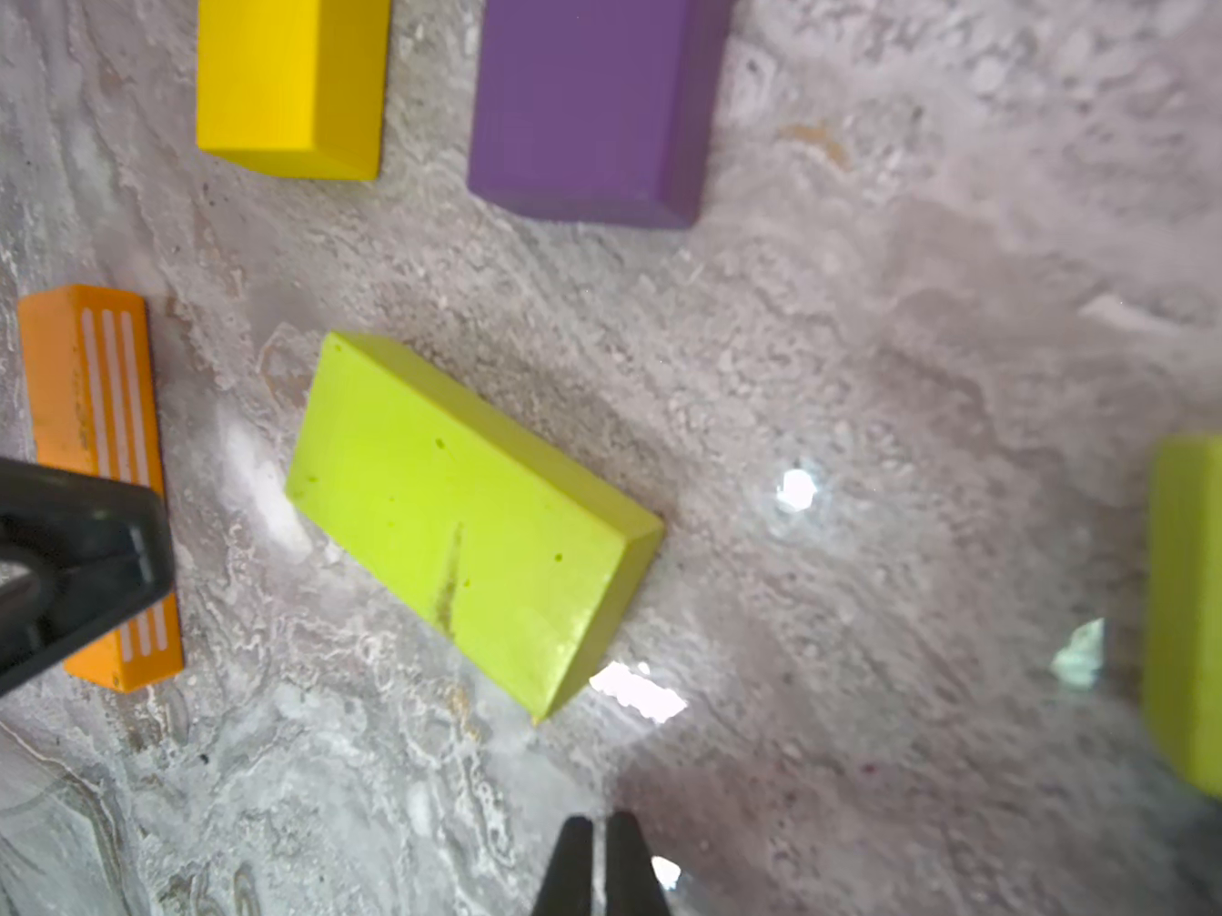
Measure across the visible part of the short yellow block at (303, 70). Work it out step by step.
True span ≈ 3.2 cm
Edge pixels: (198, 67), (385, 74)
Span in pixels = sqrt((385 - 198)^2 + (74 - 67)^2) = 187 px
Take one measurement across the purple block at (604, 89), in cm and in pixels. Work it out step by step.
True span ≈ 3.0 cm
Edge pixels: (478, 77), (714, 100)
Span in pixels = sqrt((714 - 478)^2 + (100 - 77)^2) = 237 px
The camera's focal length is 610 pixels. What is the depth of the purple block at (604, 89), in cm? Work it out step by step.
Distance = focal length * true span / span in pixels = 610 * 3.0 / 237 = 7.7 cm
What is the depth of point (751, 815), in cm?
9.1
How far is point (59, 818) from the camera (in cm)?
20.0
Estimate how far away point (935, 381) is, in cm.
7.4
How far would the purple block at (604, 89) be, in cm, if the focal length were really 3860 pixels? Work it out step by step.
Distance = focal length * true span / span in pixels = 3860 * 3.0 / 237 = 48.9 cm
